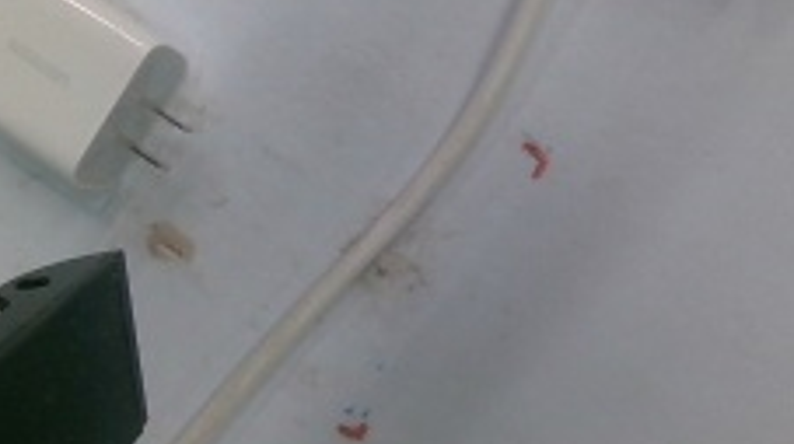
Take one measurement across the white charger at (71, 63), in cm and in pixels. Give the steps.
Physical size: about 4.6 cm
Endpoints: (15, 145), (110, 7)
Apparent size = sqrt((110 - 15)^2 + (145 - 7)^2) = 168 px
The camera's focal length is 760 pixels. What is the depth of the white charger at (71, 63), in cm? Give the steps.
Distance = focal length * physical size / apparent size = 760 * 4.6 / 168 = 20.8 cm
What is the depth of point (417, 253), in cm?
22.5
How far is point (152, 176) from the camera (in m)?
0.23
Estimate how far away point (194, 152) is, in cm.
23.0
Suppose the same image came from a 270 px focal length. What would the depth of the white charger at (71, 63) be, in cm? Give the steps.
Distance = focal length * physical size / apparent size = 270 * 4.6 / 168 = 7.4 cm
